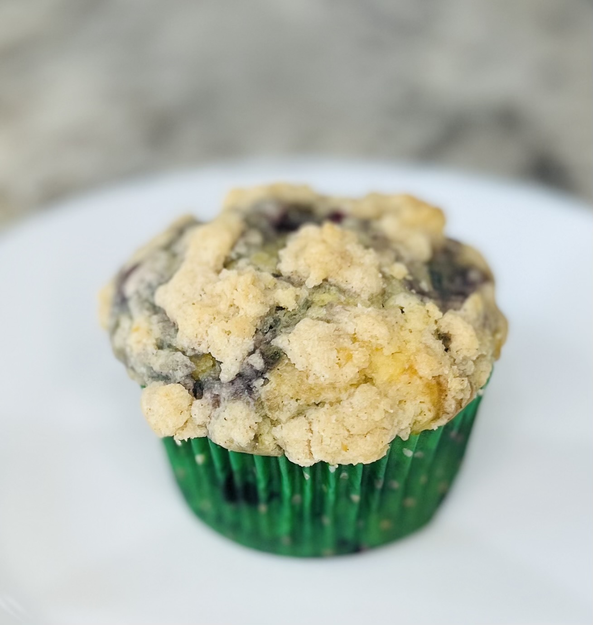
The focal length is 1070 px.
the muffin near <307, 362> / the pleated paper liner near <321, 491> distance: 0.03 meters
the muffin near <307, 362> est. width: 0.07 meters
